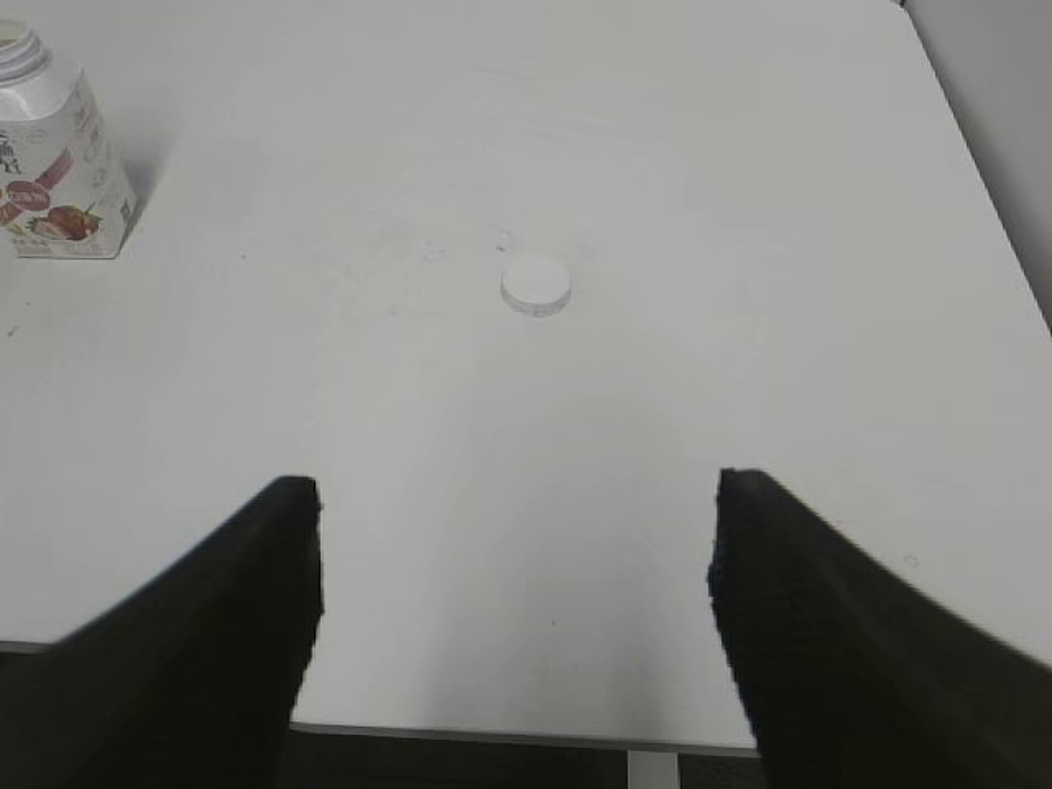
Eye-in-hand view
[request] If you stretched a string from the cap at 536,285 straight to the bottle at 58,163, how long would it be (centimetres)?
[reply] Around 24.2 cm.
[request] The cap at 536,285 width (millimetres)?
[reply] About 39 mm across.
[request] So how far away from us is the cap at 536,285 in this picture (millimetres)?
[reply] Around 443 mm.
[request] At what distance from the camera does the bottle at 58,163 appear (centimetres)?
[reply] Maybe 39.2 cm.
